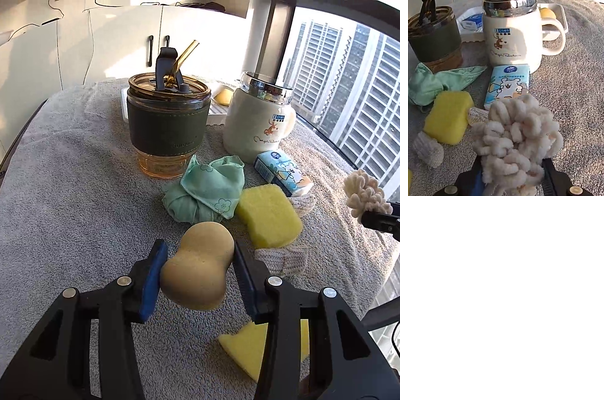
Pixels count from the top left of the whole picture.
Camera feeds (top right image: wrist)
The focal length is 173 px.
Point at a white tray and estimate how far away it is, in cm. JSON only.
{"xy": [561, 17], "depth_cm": 34.0}
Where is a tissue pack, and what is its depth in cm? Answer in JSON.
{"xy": [508, 87], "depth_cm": 21.2}
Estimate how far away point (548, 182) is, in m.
0.089
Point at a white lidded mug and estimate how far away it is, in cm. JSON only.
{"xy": [512, 34], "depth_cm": 20.4}
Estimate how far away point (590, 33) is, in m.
0.334
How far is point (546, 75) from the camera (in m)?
0.258
